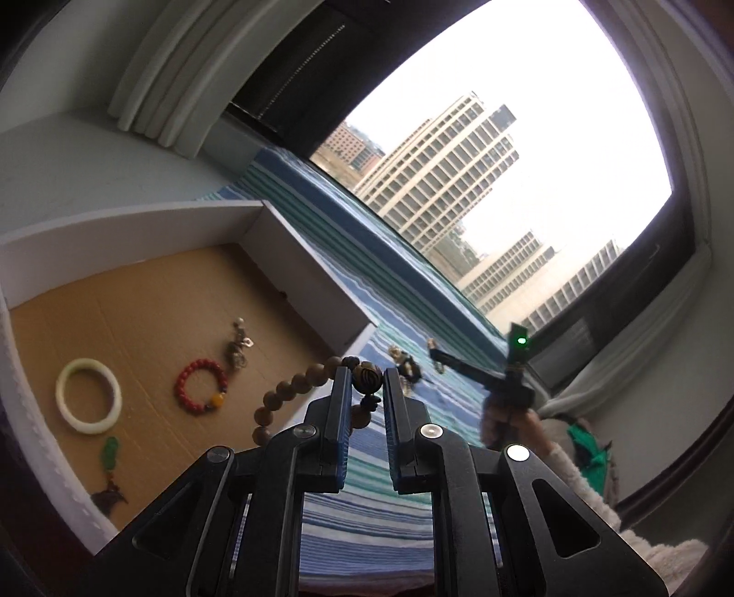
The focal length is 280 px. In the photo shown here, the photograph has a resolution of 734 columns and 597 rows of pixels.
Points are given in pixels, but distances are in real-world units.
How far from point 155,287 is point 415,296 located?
2.486 ft

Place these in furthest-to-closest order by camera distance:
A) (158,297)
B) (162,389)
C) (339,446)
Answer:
(158,297), (162,389), (339,446)

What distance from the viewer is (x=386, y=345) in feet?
2.23

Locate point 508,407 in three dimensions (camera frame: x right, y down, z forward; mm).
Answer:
(216, 152, 366)

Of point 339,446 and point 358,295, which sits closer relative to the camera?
point 339,446

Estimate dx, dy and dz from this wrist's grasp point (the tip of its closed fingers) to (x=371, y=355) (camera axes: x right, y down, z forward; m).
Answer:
(0.016, 0.071, 0.467)

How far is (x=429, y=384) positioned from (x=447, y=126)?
808mm

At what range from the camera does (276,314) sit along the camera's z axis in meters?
0.47

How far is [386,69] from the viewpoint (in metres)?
0.64

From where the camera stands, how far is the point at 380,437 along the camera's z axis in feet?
1.47

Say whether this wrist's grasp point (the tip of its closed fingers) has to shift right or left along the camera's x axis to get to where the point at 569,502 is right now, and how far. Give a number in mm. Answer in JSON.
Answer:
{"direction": "right", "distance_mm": 49}

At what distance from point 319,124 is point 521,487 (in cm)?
93.0

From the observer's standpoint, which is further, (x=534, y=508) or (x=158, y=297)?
(x=158, y=297)

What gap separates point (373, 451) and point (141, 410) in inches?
13.46

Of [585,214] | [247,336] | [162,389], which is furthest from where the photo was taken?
[585,214]

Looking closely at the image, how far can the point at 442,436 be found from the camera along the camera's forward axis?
0.07m

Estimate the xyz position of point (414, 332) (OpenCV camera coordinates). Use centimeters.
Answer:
(15.0, 8.0, 84.7)

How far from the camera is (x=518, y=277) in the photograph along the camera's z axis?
1086mm

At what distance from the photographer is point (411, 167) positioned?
0.87m

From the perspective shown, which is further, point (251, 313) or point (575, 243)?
point (575, 243)

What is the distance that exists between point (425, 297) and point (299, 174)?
55.1cm

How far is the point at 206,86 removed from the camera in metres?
0.46

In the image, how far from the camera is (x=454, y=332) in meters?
1.00

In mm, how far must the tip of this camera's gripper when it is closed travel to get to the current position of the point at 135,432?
250

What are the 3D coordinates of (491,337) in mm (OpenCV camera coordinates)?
(518, 131, 1075)

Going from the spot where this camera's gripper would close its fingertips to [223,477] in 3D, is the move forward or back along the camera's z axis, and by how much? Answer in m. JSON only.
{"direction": "back", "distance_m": 0.077}

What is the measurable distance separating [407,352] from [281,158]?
62.6cm
